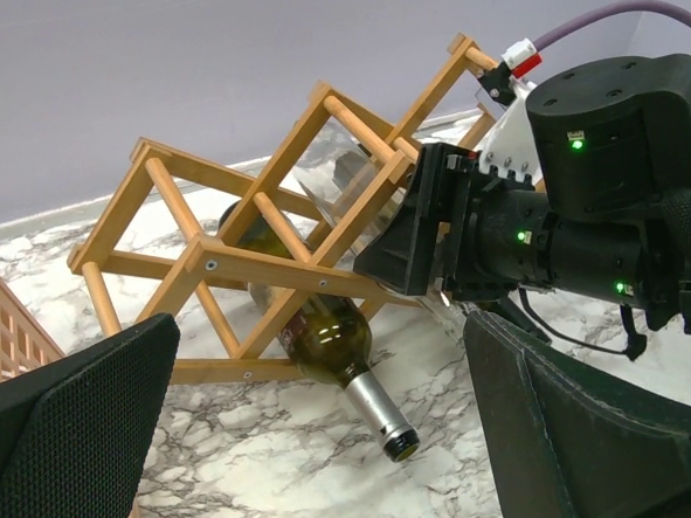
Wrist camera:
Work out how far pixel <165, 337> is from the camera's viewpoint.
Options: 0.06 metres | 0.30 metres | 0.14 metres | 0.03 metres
0.14 metres
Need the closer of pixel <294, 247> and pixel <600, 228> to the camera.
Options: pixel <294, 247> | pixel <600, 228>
pixel <600, 228>
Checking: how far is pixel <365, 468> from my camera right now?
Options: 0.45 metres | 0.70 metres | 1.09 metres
0.45 metres
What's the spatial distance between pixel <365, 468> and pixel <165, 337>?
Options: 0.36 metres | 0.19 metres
0.36 metres
